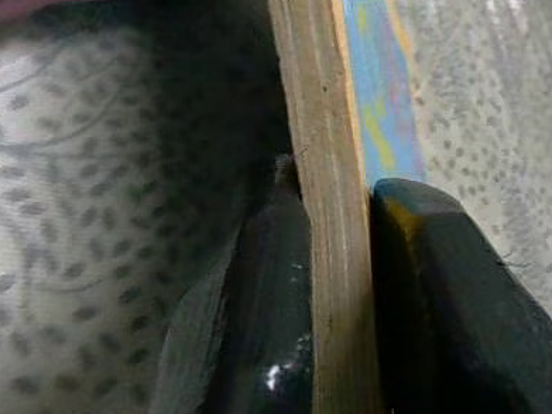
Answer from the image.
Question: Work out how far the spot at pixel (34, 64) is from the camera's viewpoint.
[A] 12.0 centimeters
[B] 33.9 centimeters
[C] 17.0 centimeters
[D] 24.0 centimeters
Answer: A

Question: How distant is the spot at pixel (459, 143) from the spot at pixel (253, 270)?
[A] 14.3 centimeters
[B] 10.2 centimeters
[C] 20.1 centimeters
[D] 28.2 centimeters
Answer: D

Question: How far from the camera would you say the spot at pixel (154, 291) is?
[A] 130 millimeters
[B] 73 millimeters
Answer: A

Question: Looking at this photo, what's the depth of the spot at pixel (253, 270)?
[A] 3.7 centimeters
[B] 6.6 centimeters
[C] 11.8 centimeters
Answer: B

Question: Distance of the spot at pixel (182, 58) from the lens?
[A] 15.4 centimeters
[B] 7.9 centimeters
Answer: A

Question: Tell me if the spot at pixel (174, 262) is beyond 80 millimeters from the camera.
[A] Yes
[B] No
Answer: A

